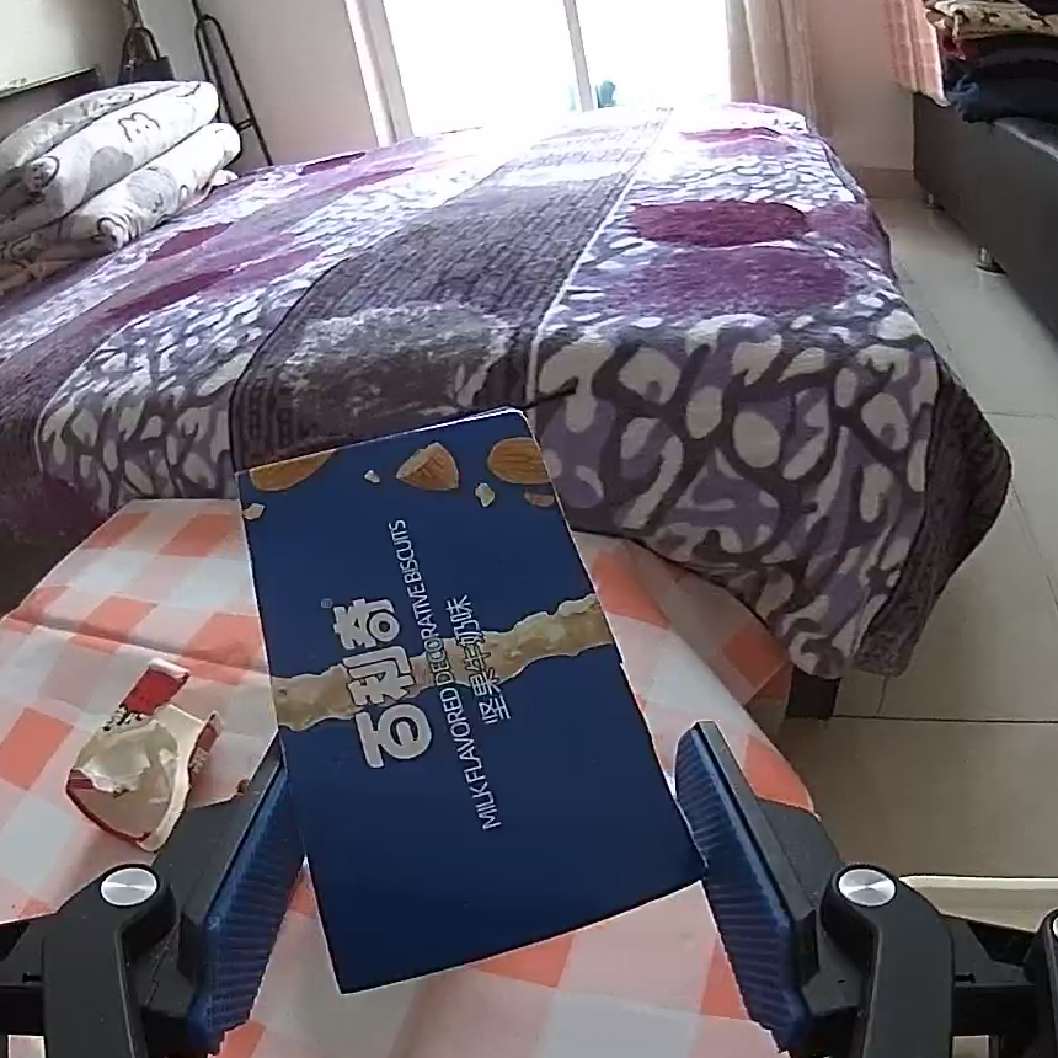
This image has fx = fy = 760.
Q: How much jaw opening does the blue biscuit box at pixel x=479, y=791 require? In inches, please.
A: 2.0 inches
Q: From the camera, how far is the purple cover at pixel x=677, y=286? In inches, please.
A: 22.2 inches
